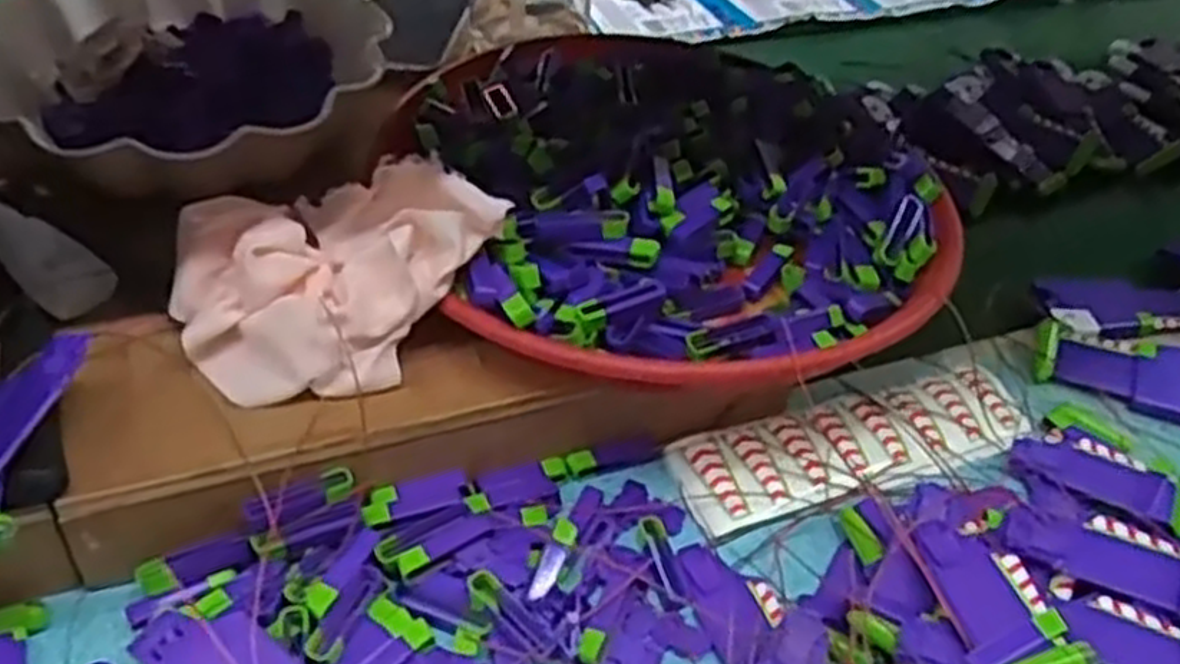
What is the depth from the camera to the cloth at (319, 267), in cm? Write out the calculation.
Opposite edges: (169, 300), (501, 228)
Real size across the line of sight ~ 15.3 cm
Size in pixels = sqrt((501 - 169)**2 + (300 - 228)**2) = 340 px
Focal length ~ 1030 px
Distance from the camera = focal length * real size / size in pixels = 1030 * 15.3 / 340 = 46.4 cm
